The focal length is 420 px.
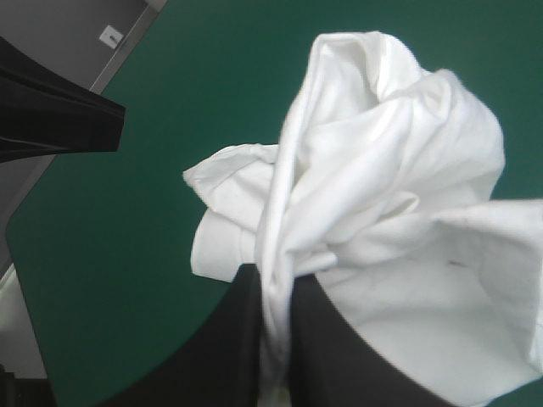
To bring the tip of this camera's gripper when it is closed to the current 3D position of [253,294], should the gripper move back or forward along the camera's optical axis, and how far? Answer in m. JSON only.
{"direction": "back", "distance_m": 0.024}

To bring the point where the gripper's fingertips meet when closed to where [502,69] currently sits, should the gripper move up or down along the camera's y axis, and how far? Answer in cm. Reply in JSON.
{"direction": "up", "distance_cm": 12.4}

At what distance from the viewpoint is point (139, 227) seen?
1.691 feet

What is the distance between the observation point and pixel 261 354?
4.00 inches

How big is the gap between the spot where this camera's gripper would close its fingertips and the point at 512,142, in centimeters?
27.0

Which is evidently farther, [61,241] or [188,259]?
[61,241]

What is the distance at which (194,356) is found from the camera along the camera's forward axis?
7.3 centimetres

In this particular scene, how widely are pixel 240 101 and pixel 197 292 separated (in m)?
0.22

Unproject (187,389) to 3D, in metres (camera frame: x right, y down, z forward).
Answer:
(-0.012, 0.030, 0.063)

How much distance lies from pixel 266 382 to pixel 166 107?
0.51 m

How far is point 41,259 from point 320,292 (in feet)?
2.04

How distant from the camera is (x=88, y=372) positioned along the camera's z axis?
0.47 m

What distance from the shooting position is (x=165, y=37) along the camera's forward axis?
0.64 meters

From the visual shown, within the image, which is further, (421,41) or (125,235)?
(125,235)

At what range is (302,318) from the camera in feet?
0.29

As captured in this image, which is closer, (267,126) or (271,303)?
(271,303)

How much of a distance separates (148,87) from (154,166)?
0.454 ft

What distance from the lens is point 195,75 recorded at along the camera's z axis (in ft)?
1.83

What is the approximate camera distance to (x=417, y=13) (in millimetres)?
403

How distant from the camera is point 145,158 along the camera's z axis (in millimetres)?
557

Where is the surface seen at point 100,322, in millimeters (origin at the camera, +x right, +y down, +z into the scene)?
(-198, 162, 493)

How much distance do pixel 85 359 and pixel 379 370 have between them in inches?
19.87

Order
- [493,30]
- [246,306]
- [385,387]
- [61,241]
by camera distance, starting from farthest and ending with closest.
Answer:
[61,241] > [493,30] > [246,306] > [385,387]

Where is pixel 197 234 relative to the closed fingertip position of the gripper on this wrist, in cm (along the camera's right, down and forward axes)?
(-7.4, 1.8, 29.0)

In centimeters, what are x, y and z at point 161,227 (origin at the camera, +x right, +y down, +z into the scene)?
(-12.9, 5.2, 49.5)

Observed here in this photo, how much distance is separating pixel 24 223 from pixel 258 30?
1.572ft

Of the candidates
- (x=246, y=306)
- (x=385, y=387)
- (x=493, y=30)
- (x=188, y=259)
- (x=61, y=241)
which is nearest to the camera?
(x=385, y=387)
